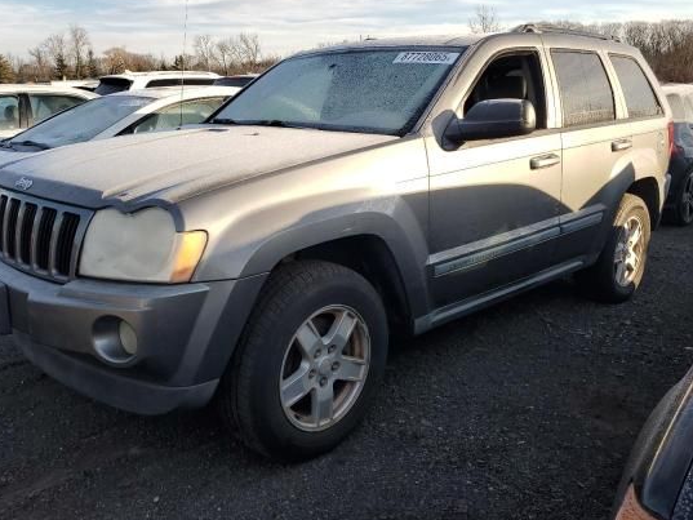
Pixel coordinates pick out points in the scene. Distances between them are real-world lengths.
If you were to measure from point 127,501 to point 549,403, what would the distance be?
2.04m

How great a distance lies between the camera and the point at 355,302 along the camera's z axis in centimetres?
287

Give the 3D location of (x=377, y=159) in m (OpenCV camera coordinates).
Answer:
(0.13, -0.44, 2.96)

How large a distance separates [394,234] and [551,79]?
5.63 feet

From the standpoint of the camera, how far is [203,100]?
6.60m

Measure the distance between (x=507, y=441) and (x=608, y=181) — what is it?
7.06 ft

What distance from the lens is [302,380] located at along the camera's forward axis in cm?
277

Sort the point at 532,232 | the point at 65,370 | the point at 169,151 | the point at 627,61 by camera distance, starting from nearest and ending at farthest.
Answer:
the point at 65,370
the point at 169,151
the point at 532,232
the point at 627,61

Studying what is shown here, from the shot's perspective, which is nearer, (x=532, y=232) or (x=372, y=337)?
(x=372, y=337)

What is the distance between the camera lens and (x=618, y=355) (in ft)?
13.3

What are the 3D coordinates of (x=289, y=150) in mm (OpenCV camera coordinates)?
(-250, -483, 2995)

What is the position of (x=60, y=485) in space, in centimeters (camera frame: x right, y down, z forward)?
(-115, 91, 273)

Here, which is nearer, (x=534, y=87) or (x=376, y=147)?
(x=376, y=147)

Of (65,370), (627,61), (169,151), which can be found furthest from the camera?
(627,61)

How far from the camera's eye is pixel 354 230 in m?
2.84

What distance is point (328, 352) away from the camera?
9.35 feet

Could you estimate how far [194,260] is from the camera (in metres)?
2.36

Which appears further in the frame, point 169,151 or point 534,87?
point 534,87

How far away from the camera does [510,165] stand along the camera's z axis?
361 centimetres

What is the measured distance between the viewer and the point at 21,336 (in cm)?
278

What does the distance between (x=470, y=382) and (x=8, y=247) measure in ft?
7.71

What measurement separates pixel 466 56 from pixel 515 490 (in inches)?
82.6

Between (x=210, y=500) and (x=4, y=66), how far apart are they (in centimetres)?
3662
